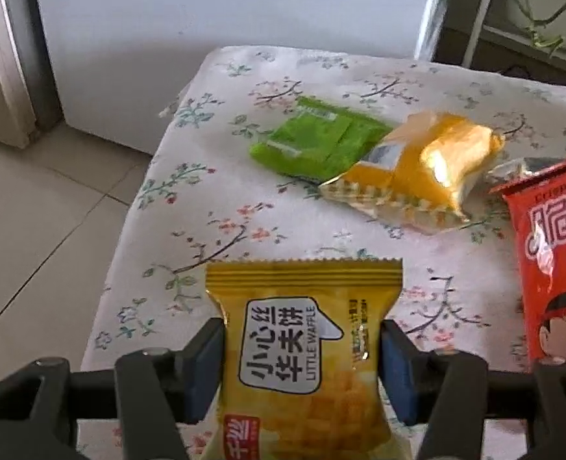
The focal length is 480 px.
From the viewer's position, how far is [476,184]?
306mm

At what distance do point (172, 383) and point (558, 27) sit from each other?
0.72 meters

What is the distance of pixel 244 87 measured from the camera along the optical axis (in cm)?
37.2

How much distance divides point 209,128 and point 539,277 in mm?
244

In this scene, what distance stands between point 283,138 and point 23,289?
0.45m

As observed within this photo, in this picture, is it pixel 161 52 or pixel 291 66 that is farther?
pixel 161 52

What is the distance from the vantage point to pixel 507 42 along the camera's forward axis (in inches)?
24.47

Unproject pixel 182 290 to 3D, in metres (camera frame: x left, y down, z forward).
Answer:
(0.051, 0.031, 0.241)

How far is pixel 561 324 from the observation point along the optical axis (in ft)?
0.49

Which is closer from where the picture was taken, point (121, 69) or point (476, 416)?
point (476, 416)

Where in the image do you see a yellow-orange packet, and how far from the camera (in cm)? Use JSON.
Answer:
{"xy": [426, 169], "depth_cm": 23.9}

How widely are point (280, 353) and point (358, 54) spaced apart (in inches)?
14.86

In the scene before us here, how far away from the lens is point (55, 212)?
0.65 metres

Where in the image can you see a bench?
[309, 91]

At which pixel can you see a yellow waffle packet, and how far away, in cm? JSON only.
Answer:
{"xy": [302, 357], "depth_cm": 13.7}

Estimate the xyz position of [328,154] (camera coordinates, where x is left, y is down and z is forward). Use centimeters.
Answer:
(-2.8, -4.6, 29.5)

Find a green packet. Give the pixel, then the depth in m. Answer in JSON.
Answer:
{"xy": [315, 145], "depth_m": 0.300}

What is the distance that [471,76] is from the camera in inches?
16.47

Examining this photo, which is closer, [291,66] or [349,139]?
[349,139]

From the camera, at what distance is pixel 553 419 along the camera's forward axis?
66 mm

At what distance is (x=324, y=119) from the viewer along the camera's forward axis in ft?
1.06
